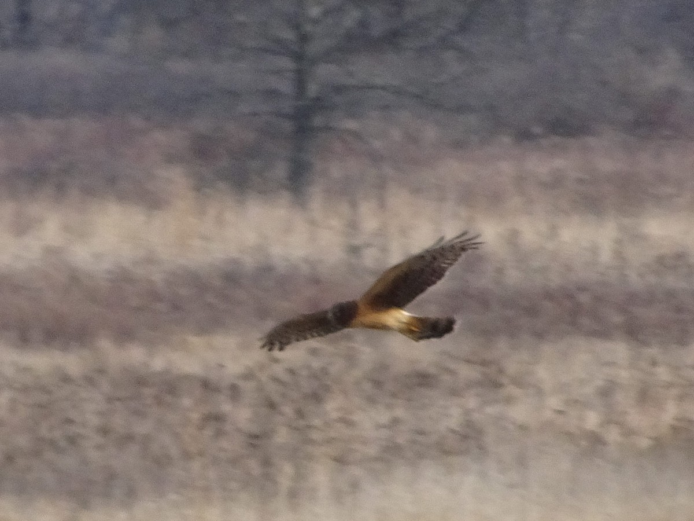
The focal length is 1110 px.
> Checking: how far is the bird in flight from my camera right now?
4.26 meters.
